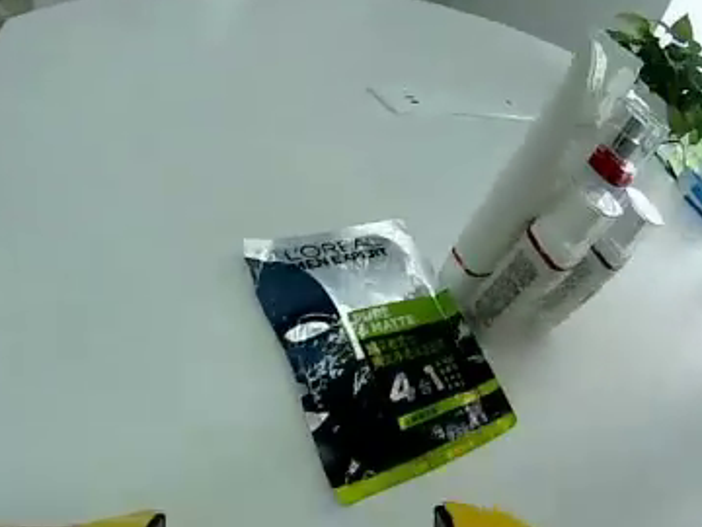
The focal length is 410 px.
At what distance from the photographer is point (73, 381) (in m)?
0.163

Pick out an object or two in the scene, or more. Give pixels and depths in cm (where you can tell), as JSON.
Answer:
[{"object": "round white table", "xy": [119, 184], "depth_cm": 25.2}, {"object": "potted plant", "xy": [675, 67]}, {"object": "red-capped bottle", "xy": [584, 209], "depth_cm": 16.8}, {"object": "tall white tube", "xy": [533, 164], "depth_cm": 17.2}]

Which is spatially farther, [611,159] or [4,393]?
[611,159]

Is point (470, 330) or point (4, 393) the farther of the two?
point (470, 330)

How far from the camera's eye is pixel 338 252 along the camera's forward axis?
25.8cm

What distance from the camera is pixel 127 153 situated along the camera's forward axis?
273 mm

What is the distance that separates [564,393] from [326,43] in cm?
48.9

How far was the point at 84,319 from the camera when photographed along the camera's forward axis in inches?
7.29

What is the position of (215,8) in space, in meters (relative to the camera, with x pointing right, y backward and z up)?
(-0.191, -0.535, 0.410)

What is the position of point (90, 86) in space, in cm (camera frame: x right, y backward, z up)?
(-24.9, -32.8, 19.0)

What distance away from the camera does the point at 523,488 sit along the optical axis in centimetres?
19.4

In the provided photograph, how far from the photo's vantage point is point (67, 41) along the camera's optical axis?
1.302 feet

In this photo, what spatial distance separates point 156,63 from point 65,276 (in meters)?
0.294

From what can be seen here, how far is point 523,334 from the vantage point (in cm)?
26.3

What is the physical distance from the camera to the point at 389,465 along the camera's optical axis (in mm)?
182

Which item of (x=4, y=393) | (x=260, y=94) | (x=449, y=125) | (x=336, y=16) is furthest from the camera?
(x=336, y=16)

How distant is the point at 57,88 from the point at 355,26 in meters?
0.456

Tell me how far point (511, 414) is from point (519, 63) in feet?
2.658
